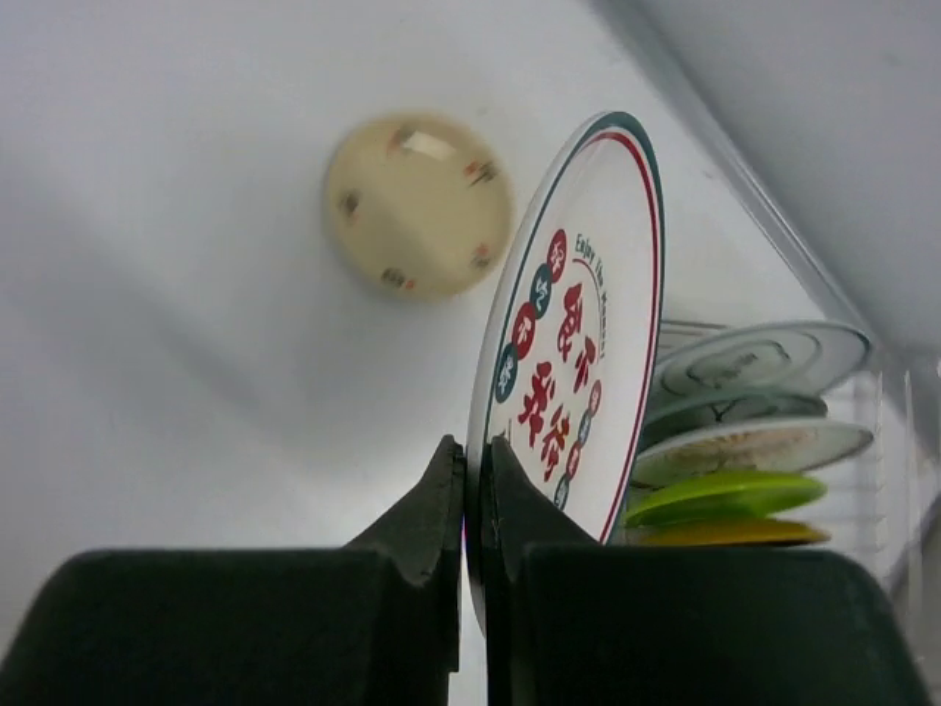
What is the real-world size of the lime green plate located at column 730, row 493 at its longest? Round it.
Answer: approx. 0.13 metres
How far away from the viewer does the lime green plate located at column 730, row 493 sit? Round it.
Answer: approx. 0.39 metres
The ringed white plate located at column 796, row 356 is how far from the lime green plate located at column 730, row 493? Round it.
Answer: approx. 0.11 metres
